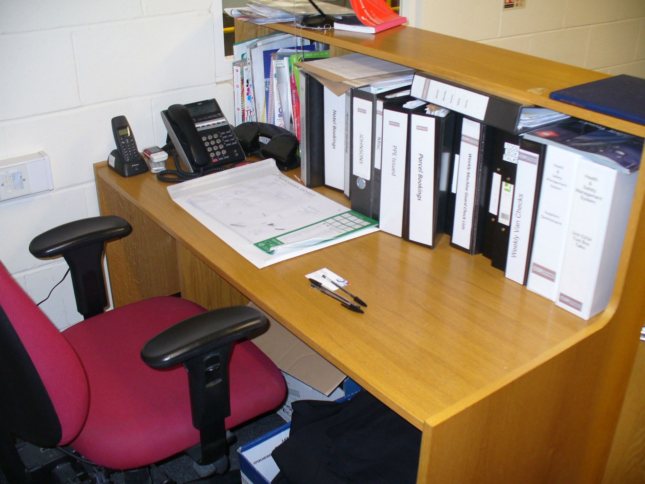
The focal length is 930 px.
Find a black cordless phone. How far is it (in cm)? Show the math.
Pixel: (125, 150)
Edges: (117, 116), (131, 175)
Size in the image = √((131 − 117)² + (175 − 116)²) = 61 px
Real size ≈ 15.7 cm
Depth = focal length × real size / size in the image = 930 × 15.7 / 61 = 239.4 cm
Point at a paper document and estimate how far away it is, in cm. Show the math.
Pixel: (267, 213)
Edges: (168, 192), (377, 228)
Size in the image = √((377 − 168)² + (228 − 192)²) = 212 px
Real size ≈ 50.2 cm
Depth = focal length × real size / size in the image = 930 × 50.2 / 212 = 220.2 cm
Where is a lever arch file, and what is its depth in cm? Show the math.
Pixel: (427, 174)
Edges: (422, 244), (433, 105)
Size in the image = √((433 − 422)² + (244 − 105)²) = 139 px
Real size ≈ 30.2 cm
Depth = focal length × real size / size in the image = 930 × 30.2 / 139 = 202.1 cm
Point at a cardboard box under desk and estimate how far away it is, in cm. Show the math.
Pixel: (298, 367)
Edges: (248, 304), (328, 399)
Size in the image = √((328 − 248)² + (399 − 304)²) = 124 px
Real size ≈ 30.5 cm
Depth = focal length × real size / size in the image = 930 × 30.5 / 124 = 228.8 cm
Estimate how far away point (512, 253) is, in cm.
193.2
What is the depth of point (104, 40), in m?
2.391
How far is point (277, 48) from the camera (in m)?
2.551
